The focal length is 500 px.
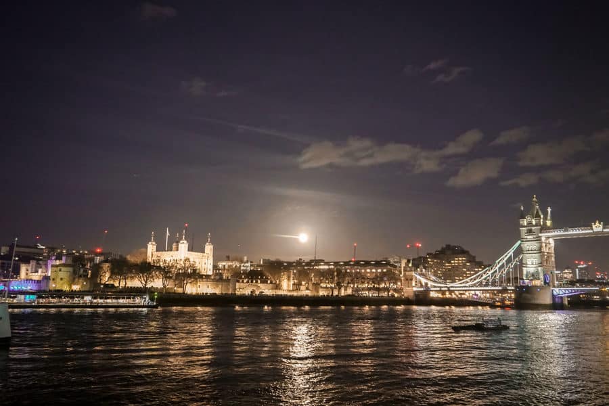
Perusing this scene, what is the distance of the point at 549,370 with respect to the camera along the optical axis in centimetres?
3541

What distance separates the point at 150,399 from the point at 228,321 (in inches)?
1846

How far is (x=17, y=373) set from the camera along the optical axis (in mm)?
29531

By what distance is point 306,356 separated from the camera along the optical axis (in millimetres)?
38312

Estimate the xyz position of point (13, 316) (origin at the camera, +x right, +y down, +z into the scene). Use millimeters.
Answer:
(-41112, 16033, 70562)

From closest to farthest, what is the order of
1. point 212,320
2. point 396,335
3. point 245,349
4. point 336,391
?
point 336,391
point 245,349
point 396,335
point 212,320

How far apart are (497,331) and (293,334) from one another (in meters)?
27.4

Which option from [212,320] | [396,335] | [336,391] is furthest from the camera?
[212,320]

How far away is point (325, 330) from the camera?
59938 millimetres

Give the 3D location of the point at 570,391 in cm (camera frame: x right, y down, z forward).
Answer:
(1527, 1083, 2867)

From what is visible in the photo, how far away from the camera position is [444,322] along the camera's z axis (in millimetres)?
79812

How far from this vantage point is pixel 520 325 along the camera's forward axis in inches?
2987

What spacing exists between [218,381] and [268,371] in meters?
4.50

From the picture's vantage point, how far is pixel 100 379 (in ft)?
92.6

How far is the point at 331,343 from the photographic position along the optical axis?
46906 millimetres

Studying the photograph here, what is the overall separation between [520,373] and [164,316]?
57149 mm

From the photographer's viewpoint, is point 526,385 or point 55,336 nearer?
point 526,385

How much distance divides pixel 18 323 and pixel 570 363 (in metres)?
58.2

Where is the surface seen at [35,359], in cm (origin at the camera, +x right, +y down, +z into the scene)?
(-1842, 1073, 3416)

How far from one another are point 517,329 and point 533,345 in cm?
1885

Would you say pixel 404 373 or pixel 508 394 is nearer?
pixel 508 394

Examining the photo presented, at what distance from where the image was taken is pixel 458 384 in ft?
96.3

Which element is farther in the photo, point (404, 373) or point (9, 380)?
point (404, 373)
